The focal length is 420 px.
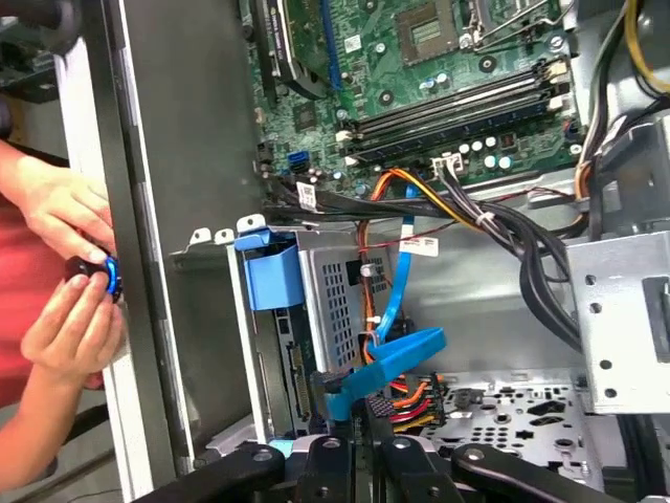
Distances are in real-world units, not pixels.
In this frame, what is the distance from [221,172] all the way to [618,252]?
0.26 m

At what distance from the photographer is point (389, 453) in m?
0.11

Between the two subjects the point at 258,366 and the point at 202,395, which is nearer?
the point at 258,366

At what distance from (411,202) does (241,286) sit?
123 mm

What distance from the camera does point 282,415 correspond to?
0.21 metres

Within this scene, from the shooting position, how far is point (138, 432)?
1.597 ft

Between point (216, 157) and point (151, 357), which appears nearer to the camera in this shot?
point (151, 357)

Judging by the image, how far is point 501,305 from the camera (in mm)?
311

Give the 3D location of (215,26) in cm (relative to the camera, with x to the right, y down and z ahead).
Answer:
(-9.6, -18.7, 33.6)

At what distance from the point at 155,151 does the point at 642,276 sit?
9.41 inches

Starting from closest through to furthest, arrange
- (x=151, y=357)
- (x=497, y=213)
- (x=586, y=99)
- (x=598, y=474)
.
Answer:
(x=598, y=474)
(x=151, y=357)
(x=497, y=213)
(x=586, y=99)

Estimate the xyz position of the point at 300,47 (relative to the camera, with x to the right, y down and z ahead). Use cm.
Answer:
(-2.2, -14.5, 28.9)

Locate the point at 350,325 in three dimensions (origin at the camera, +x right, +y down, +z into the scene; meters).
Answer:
(0.011, 0.042, 0.252)

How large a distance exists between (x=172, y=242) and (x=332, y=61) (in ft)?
0.65

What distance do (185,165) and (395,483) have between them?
0.768 ft

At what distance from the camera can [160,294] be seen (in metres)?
0.23

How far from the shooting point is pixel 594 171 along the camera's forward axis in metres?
0.21

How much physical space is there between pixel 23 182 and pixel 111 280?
0.534 ft

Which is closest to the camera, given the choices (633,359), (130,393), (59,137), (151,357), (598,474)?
(633,359)

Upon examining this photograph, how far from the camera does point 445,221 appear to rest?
27.1cm

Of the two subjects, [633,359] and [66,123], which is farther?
[66,123]

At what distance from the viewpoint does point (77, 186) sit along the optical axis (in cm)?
46.0

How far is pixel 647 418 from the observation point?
0.16 metres
